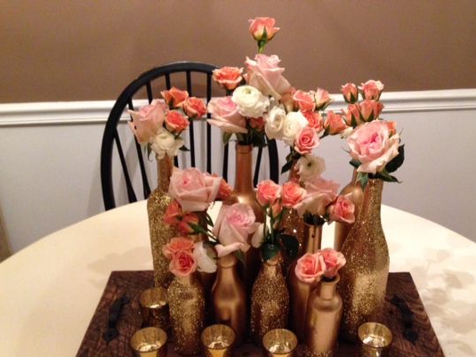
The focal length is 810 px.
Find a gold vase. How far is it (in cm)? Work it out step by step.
Position in the image: (365, 264)
Opposite edges: (354, 339), (375, 179)
Apparent size = sqrt((375 - 354)^2 + (339 - 179)^2) = 161 px
Real size: about 25.9 cm
Distance from the camera = focal length * real size / apparent size = 810 * 25.9 / 161 = 130.3 cm
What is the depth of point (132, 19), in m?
2.031
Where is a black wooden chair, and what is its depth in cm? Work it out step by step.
Position in the image: (140, 160)
Opposite edges: (100, 153), (273, 141)
Apparent size = sqrt((273 - 100)^2 + (153 - 141)^2) = 173 px
Real size: about 44.1 cm
Distance from the camera = focal length * real size / apparent size = 810 * 44.1 / 173 = 206.5 cm
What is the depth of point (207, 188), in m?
1.152
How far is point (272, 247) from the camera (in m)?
1.192
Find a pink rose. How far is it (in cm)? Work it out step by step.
Position in the image: (373, 146)
Opposite edges: (362, 171), (383, 120)
Apparent size = sqrt((383 - 362)^2 + (171 - 120)^2) = 55 px
Real size: about 7.7 cm
Distance from the camera = focal length * real size / apparent size = 810 * 7.7 / 55 = 113.4 cm
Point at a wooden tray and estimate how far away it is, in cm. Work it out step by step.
Position in the image: (248, 356)
Opposite edges: (80, 351), (443, 356)
Apparent size = sqrt((443 - 80)^2 + (356 - 351)^2) = 363 px
Real size: about 57.0 cm
Distance from the camera = focal length * real size / apparent size = 810 * 57.0 / 363 = 127.2 cm
